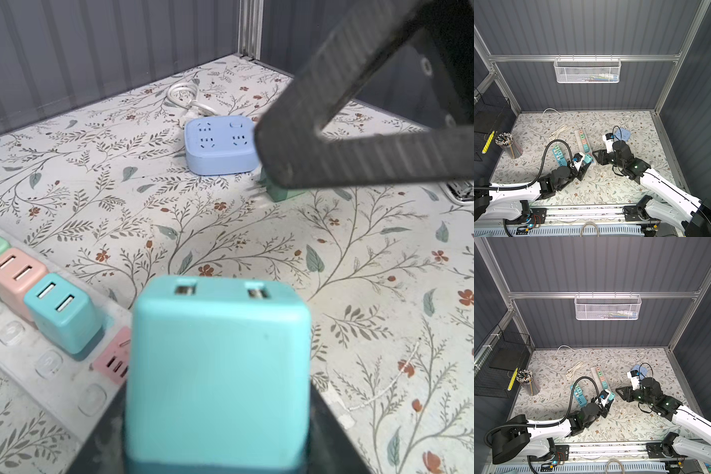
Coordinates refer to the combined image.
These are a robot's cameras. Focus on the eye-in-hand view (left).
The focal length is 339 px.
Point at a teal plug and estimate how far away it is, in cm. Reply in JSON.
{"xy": [220, 372], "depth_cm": 7.0}
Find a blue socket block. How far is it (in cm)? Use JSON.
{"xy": [220, 145], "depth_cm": 42.7}
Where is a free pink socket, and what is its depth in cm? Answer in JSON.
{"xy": [113, 361], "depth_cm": 23.4}
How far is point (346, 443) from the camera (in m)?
0.069
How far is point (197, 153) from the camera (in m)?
0.417
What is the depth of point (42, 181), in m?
0.430
